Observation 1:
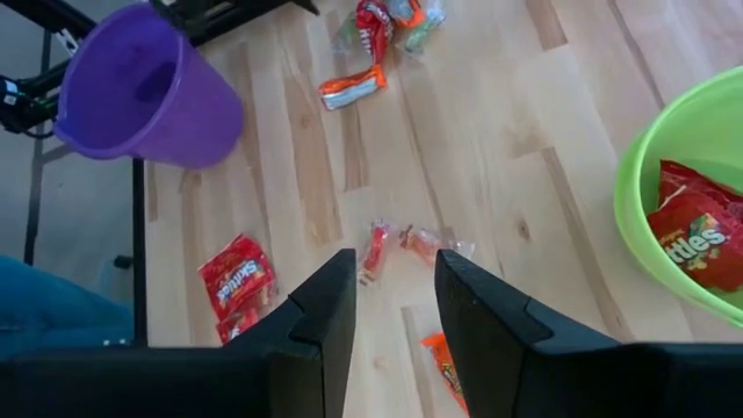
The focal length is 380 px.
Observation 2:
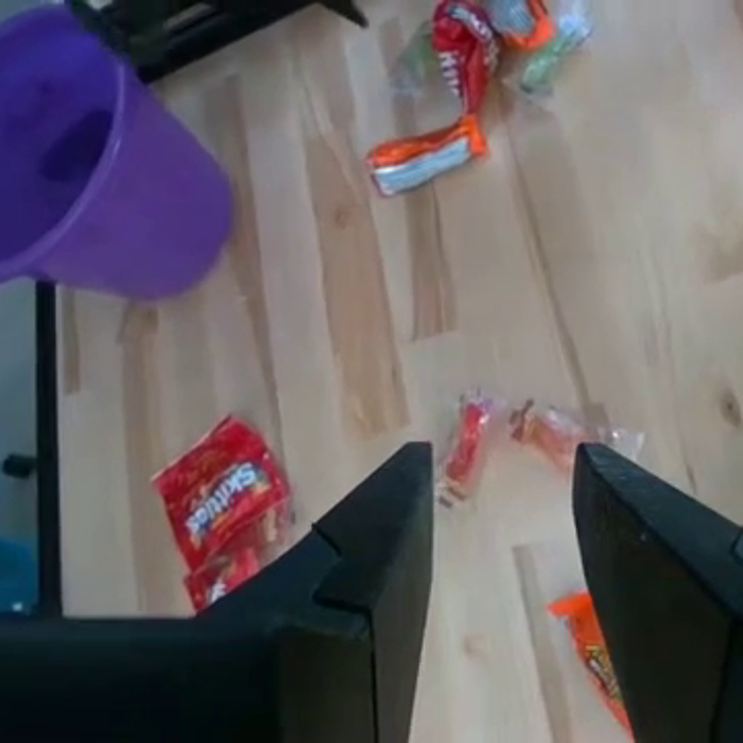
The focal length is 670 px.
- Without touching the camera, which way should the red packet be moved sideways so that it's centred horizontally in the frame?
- Right.
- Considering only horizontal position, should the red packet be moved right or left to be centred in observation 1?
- Right.
